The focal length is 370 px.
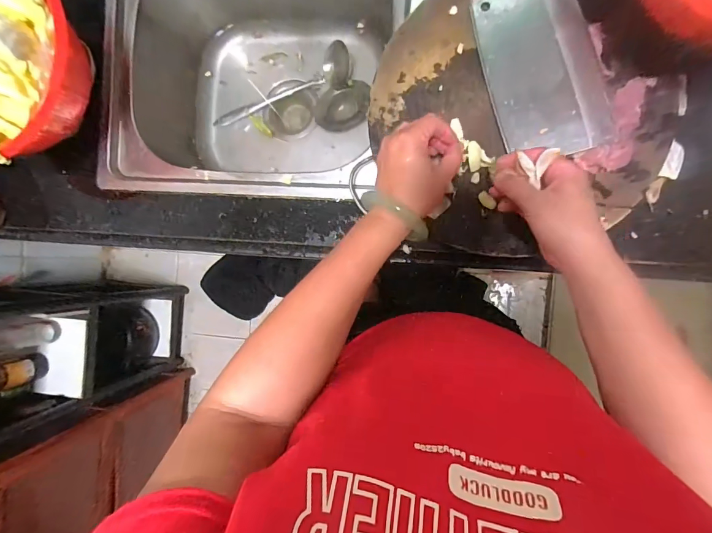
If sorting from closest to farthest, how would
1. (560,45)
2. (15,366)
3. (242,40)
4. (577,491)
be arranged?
1. (577,491)
2. (560,45)
3. (242,40)
4. (15,366)

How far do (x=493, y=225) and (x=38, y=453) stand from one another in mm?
1014

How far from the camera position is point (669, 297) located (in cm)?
59.3

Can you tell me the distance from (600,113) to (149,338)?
1.33 m

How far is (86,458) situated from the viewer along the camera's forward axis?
0.89 meters

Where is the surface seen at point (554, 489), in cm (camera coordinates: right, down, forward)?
(10.1, 11.4, 18.6)

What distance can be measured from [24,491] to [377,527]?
3.269ft

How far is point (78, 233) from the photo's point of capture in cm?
53.0

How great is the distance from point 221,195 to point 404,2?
0.35 metres

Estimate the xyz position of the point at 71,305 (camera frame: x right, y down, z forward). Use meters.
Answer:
(-0.805, 0.110, 1.036)

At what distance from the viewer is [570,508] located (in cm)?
17.7

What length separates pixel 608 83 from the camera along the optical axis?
393 mm

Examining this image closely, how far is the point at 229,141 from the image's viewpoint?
2.270 feet

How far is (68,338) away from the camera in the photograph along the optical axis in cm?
96.1

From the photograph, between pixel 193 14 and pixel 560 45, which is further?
pixel 193 14

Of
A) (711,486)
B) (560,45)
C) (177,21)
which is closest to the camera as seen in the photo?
(711,486)

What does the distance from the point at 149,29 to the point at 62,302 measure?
820 millimetres

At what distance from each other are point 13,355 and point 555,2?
47.53 inches

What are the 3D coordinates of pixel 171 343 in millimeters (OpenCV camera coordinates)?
(-653, 272, 1295)

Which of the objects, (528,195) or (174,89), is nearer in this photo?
(528,195)

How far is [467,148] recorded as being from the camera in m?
0.41

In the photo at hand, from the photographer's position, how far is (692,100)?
0.42 metres
